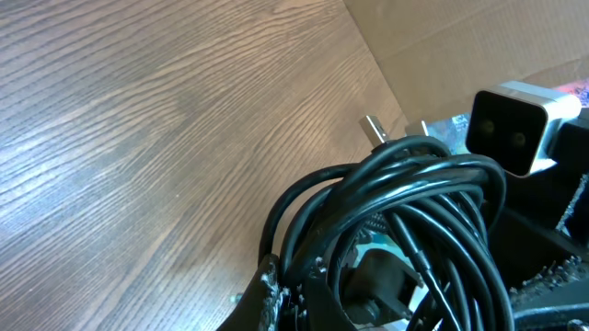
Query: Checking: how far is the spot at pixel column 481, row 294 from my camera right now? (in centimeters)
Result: About 10 centimeters.
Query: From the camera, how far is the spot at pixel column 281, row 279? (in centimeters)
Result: About 8 centimeters.
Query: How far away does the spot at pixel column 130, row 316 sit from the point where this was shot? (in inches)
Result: About 12 inches.
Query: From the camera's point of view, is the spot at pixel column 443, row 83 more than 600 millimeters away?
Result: Yes.
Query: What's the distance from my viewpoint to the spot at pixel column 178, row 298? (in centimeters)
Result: About 35 centimeters.
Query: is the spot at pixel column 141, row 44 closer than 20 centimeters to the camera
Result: No.
